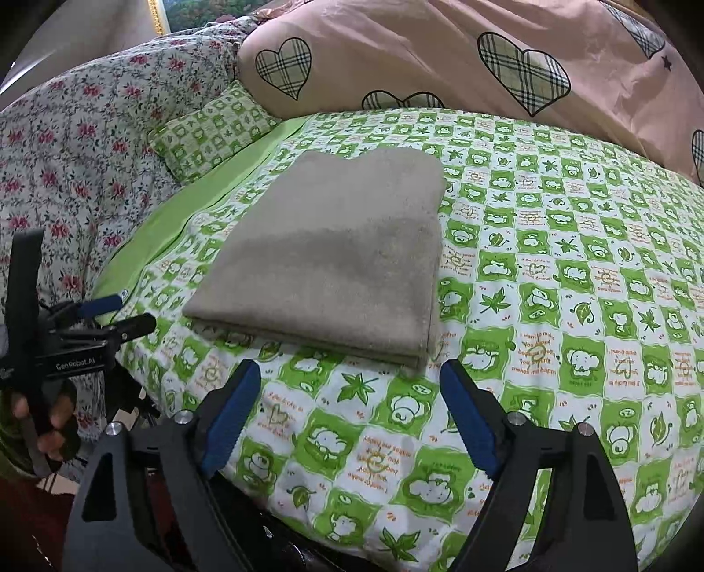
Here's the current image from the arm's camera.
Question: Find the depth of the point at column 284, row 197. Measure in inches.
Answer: around 12.0 in

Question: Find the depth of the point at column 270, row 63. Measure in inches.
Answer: around 21.9 in

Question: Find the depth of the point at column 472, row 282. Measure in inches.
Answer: around 9.3 in

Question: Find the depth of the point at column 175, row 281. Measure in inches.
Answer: around 13.3 in

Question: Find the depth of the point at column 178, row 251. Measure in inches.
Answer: around 15.5 in

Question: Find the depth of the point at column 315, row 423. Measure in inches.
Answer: around 7.1 in

